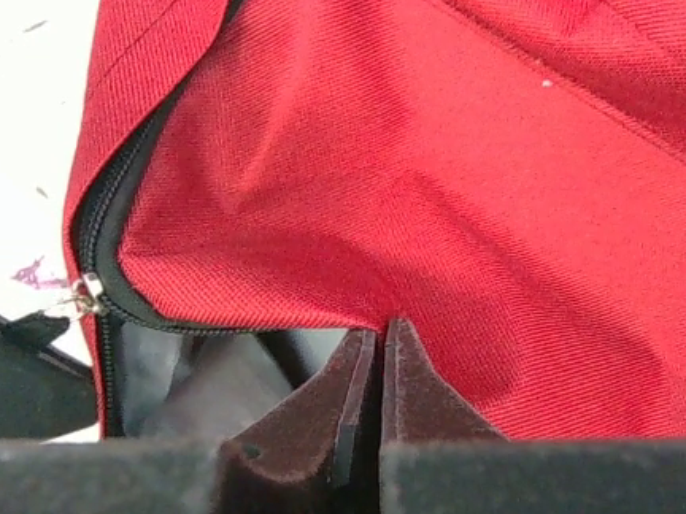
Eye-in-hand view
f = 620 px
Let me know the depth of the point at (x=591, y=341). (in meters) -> Maybe 0.188 m.
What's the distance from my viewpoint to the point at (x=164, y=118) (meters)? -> Close to 0.179 m.
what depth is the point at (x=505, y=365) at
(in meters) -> Roughly 0.186 m from the viewpoint.
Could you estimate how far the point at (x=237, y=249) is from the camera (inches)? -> Around 6.8 in.
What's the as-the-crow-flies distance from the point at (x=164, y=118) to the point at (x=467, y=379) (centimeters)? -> About 11.6 cm.
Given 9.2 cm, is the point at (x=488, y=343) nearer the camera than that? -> no
